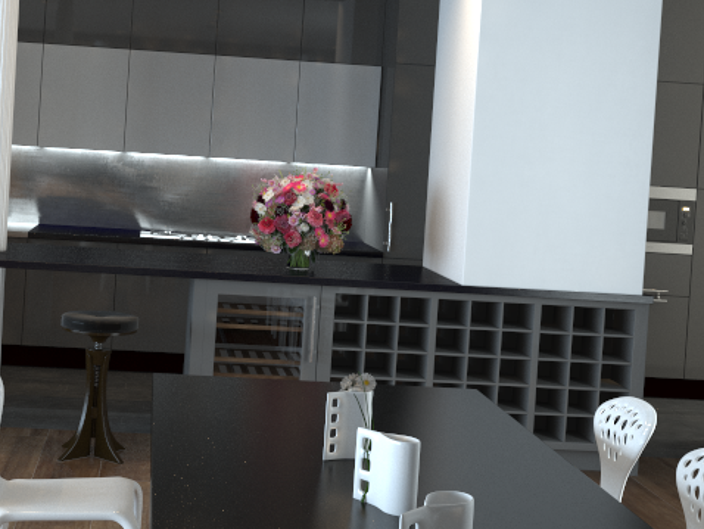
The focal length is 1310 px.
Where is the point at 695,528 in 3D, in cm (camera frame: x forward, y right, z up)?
(370, 93, -71)

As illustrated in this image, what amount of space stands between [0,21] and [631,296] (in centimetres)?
354

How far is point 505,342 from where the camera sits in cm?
711

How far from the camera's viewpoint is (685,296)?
929 cm

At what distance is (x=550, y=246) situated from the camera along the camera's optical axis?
6742 millimetres

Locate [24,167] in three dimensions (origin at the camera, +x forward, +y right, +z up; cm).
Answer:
(926, -236, 70)

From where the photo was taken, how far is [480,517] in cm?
320

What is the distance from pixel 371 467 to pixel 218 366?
3.44 m

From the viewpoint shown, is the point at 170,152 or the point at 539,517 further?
the point at 170,152

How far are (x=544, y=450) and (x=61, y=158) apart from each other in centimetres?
608

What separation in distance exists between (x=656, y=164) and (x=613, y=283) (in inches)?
102

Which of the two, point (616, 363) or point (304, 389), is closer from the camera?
point (304, 389)

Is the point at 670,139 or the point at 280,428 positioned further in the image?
the point at 670,139

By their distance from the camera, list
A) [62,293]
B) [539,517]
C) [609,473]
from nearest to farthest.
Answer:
[539,517], [609,473], [62,293]

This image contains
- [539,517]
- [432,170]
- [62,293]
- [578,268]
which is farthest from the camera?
[62,293]

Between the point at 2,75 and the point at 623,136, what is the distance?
3.22 m

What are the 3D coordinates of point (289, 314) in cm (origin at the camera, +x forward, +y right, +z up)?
(662, -32, -25)

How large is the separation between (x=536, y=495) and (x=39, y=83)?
6297 mm

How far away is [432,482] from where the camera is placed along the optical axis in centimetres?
350

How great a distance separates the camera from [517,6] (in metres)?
6.60

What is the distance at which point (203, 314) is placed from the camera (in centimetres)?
656

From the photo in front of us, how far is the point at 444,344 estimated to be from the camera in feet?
23.2

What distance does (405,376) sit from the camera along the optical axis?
6.80 meters
